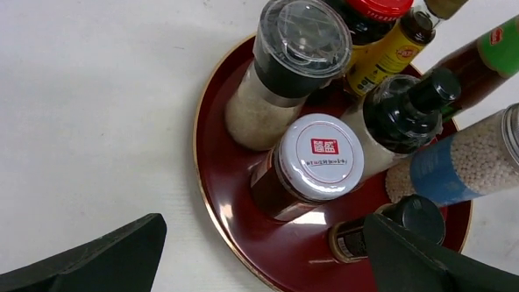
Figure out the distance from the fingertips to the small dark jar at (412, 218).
The small dark jar at (412, 218) is 12.8 centimeters away.
